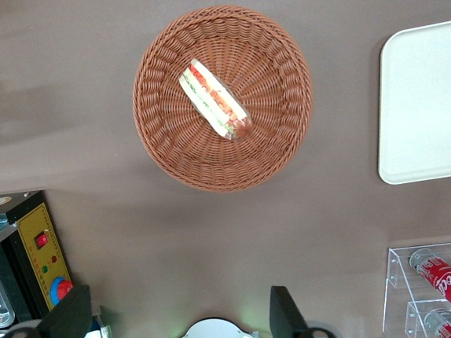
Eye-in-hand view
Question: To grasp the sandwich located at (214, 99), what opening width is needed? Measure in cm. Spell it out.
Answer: five centimetres

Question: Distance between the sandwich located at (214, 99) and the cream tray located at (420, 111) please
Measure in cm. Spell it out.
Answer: thirty-eight centimetres

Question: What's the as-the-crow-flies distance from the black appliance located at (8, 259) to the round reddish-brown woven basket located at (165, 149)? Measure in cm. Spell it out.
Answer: thirty-three centimetres

